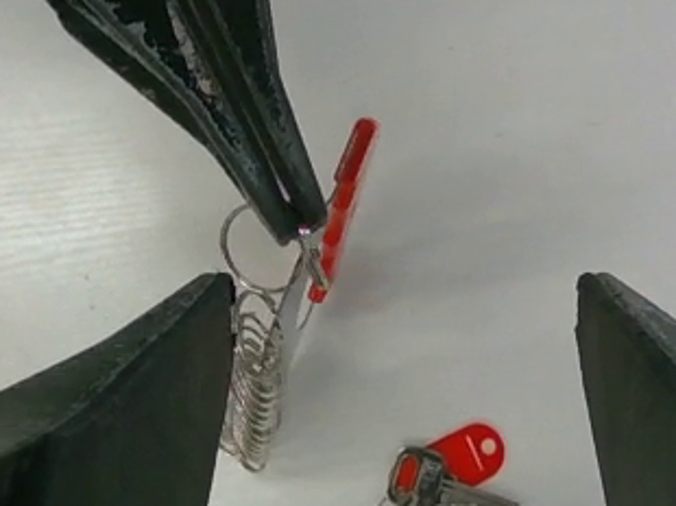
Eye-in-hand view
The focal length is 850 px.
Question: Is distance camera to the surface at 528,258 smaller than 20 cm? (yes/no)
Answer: no

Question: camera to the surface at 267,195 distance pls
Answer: 17.7 cm

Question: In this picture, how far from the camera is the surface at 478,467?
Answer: 33.7 cm

